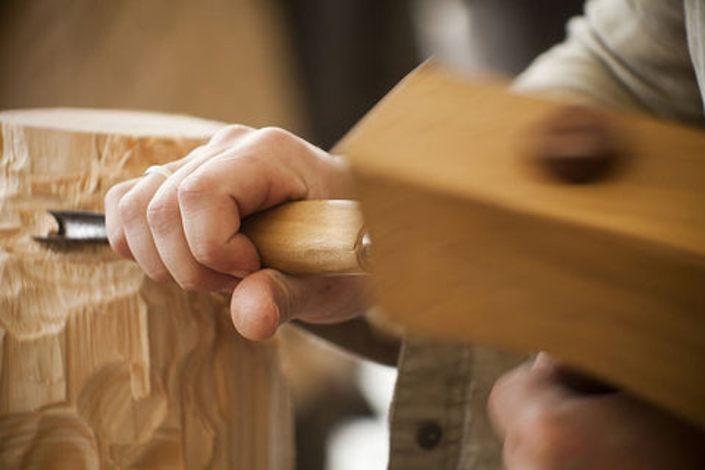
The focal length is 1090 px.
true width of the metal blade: 0.022 meters
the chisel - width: 0.034 meters
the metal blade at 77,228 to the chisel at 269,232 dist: 0.151 meters
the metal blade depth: 0.741 meters
